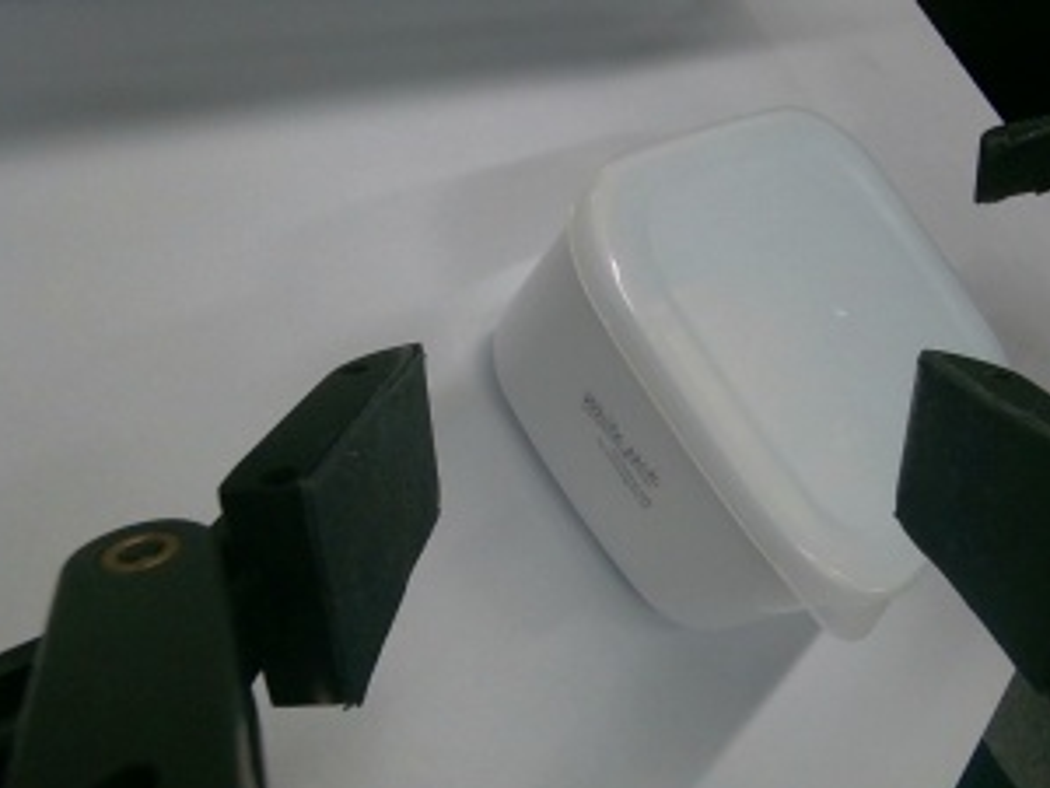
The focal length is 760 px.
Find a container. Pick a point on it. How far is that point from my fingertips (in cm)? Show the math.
Where the fingertips would meet: at (653, 387), depth: about 10.8 cm
Container: at (754, 316), depth: about 16.8 cm
Forward = object depth - fingertip depth = 16.8 - 10.8 = 6.0 cm
Right of the fingertips: about 2.5 cm
Down from the fingertips: about -1.8 cm
Total distance = sqrt(forward^2 + right^2 + down^2) = sqrt(6.0^2 + 2.5^2 + (-1.8)^2) = 6.7 cm
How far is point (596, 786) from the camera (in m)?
0.17
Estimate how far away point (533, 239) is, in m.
0.23
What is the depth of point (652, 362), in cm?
15.0
